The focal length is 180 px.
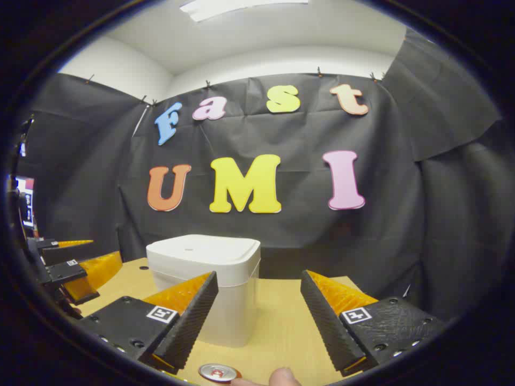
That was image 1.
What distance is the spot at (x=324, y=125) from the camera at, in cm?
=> 75.4 cm.
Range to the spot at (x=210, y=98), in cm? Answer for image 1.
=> Somewhere near 97.4 cm.
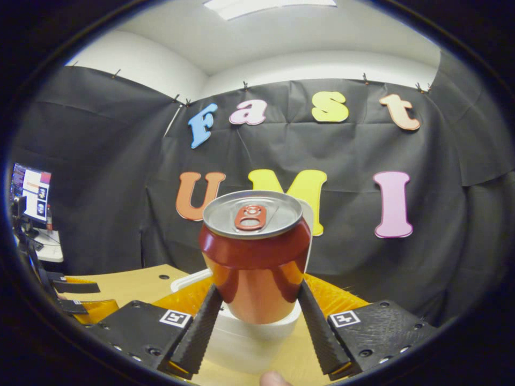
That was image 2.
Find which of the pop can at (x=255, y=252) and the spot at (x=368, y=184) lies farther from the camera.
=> I'd go with the spot at (x=368, y=184).
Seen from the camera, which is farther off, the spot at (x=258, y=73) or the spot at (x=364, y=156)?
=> Probably the spot at (x=258, y=73).
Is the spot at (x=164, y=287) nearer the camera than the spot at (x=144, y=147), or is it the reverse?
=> That would be the spot at (x=164, y=287).
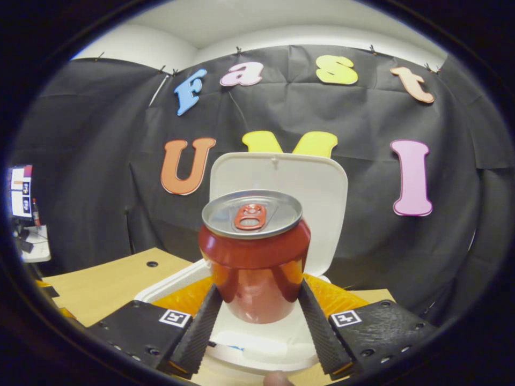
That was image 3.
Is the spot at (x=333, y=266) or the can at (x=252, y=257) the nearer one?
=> I'd say the can at (x=252, y=257).
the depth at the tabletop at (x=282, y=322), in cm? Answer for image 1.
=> 35.2 cm from the camera.
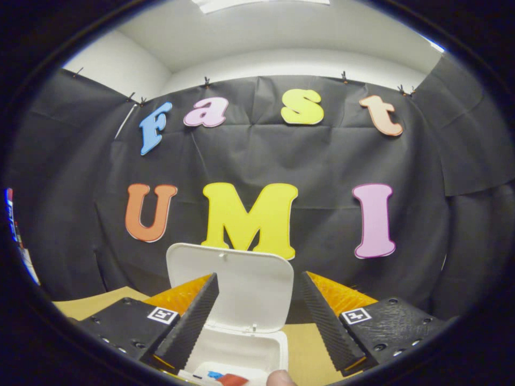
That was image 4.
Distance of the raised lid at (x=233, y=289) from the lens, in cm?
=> 21.1 cm or so.
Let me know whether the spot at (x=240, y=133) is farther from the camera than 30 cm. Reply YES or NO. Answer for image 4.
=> YES.
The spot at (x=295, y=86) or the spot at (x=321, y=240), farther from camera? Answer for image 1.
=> The spot at (x=295, y=86) is the farther one.
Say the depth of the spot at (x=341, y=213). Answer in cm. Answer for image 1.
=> It's roughly 65.7 cm from the lens.
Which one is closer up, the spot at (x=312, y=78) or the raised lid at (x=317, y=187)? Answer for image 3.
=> The nearer one is the raised lid at (x=317, y=187).
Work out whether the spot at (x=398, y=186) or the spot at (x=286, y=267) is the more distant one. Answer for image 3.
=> The spot at (x=398, y=186).
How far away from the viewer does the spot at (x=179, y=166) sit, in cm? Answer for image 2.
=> The depth is 101.9 cm.
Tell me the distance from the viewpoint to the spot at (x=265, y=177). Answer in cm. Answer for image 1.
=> Depth: 79.5 cm.
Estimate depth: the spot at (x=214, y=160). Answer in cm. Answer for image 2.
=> Depth: 91.9 cm.
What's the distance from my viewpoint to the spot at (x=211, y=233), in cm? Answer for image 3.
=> Close to 8.4 cm.
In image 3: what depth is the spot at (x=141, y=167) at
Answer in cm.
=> Estimated at 82.0 cm.
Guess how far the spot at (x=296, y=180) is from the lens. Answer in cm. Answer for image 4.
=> About 60.1 cm.
